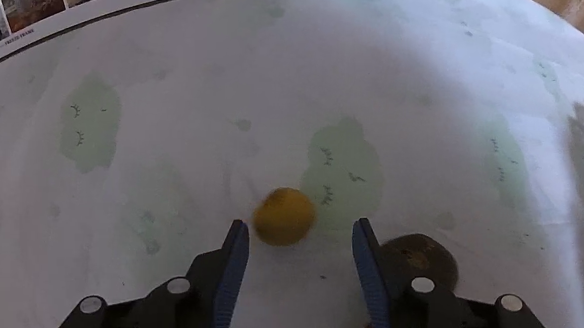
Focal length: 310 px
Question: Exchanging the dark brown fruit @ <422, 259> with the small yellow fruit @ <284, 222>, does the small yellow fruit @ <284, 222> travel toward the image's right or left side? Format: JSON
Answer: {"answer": "right"}

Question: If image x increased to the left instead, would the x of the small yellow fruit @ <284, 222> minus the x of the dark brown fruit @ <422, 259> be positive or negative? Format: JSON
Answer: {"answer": "positive"}

